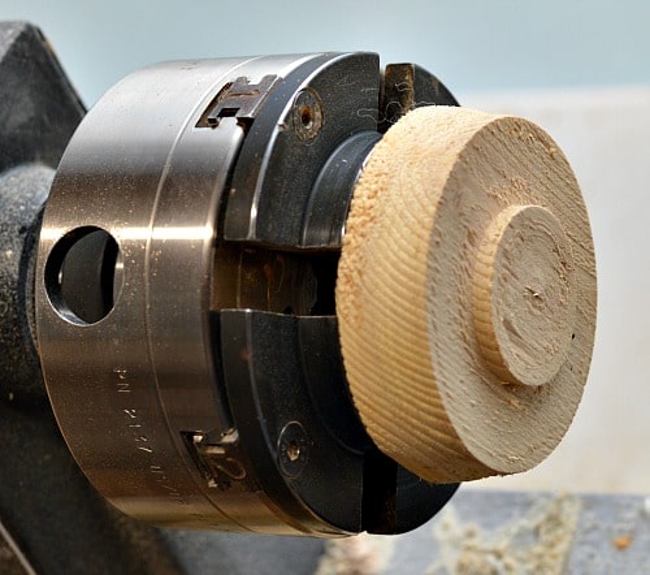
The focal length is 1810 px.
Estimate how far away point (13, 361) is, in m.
0.437
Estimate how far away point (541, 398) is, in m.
0.392
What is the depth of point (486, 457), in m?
0.373
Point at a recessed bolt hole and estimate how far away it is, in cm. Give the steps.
Location: (85, 275)
Opposite edges: (78, 323), (91, 227)
Size in the image = sqrt((91 - 78)^2 + (323 - 227)^2) = 97 px
Real size: about 2.1 cm
Depth = focal length * real size / size in the image = 1810 * 2.1 / 97 = 39.2 cm
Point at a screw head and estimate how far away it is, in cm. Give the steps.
Location: (293, 449)
Opposite edges: (291, 476), (294, 422)
Size in the image = sqrt((294 - 291)^2 + (476 - 422)^2) = 54 px
Real size: about 1.1 cm
Depth = focal length * real size / size in the image = 1810 * 1.1 / 54 = 36.9 cm
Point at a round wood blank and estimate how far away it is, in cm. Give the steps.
Location: (467, 294)
Opposite edges: (467, 109), (467, 479)
Size in the image = 479 - 109 = 370 px
Real size: about 7.5 cm
Depth = focal length * real size / size in the image = 1810 * 7.5 / 370 = 36.7 cm
